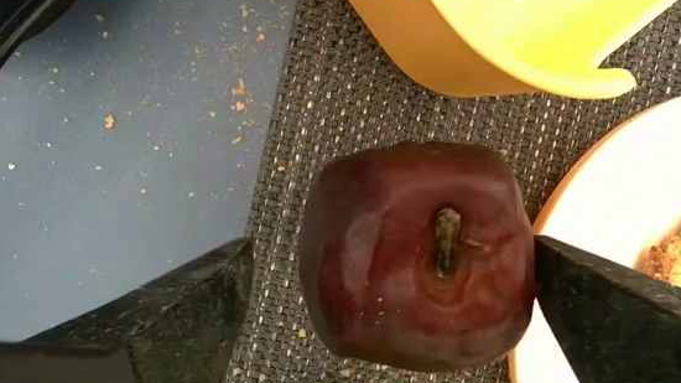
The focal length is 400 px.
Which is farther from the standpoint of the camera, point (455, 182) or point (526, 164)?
point (526, 164)

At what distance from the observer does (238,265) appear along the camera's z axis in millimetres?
97

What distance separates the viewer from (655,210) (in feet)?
0.503

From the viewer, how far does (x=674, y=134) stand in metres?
0.148

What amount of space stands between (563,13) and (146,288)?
170 millimetres

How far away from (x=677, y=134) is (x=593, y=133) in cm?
2.9

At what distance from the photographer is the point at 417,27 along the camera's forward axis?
0.288 ft

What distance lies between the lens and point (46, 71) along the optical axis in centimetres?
14.4

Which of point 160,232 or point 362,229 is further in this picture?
point 160,232

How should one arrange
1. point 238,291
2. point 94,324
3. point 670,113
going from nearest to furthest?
point 94,324 → point 238,291 → point 670,113

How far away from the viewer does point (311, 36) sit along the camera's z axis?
150 mm

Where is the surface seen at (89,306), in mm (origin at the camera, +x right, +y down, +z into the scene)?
(-88, 41, 145)

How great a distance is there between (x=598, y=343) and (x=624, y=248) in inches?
3.75

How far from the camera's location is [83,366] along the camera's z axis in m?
0.051

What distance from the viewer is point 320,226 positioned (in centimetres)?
9.2

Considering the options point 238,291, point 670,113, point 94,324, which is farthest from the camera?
point 670,113

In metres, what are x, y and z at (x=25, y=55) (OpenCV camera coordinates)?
(-0.110, -0.048, 0.144)

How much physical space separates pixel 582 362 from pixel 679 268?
100mm

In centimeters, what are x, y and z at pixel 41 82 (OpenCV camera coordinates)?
(-10.5, -3.8, 14.4)

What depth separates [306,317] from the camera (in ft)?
0.495

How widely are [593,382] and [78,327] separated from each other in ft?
0.321

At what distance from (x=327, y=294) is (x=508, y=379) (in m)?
0.118

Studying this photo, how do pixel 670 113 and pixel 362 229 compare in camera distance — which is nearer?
pixel 362 229
